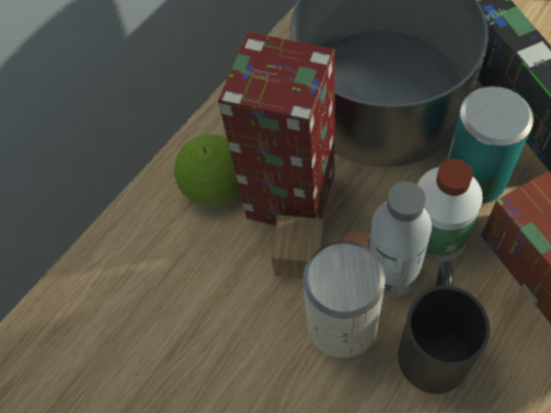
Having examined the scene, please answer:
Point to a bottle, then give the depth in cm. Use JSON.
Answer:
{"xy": [401, 237], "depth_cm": 56.6}

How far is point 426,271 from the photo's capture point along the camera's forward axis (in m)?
0.682

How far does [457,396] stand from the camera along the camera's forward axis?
2.049 feet

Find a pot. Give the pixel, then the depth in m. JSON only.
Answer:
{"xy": [386, 44], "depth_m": 0.814}

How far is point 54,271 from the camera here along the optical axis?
71.3 cm

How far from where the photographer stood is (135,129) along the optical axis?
1145 mm

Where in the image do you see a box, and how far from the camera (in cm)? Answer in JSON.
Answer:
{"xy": [280, 126], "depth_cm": 54.6}

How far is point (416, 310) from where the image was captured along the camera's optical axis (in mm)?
596

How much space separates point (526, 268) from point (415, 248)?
13.4 cm

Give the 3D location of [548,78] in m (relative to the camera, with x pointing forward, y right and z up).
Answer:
(0.670, 0.273, 0.128)

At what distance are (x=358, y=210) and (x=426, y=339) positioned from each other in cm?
14.9

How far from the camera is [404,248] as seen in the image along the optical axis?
0.574 metres

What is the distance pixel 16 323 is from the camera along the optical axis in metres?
0.690

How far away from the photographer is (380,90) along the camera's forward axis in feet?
2.569

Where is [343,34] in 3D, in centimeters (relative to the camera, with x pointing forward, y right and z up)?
(81.8, 8.1, 20.7)

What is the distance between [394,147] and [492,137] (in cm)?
12.1

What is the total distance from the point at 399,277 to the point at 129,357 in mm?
262
